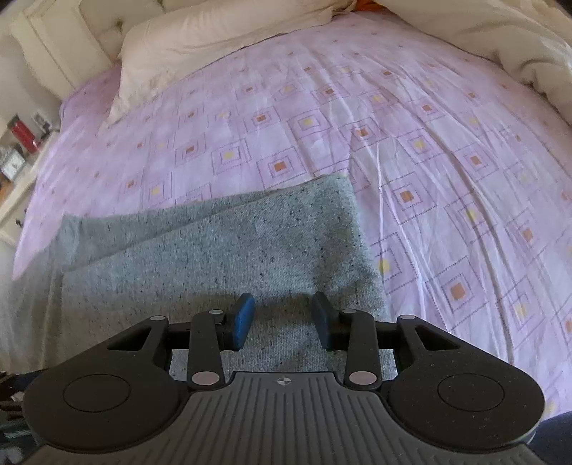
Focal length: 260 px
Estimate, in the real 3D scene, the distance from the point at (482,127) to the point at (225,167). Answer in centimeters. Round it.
28
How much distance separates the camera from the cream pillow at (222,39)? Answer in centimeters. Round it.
42
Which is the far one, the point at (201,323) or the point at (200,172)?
point at (200,172)
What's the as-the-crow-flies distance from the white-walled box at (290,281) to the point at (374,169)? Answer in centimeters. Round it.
white-walled box not visible
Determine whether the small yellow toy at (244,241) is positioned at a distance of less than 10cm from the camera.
not found
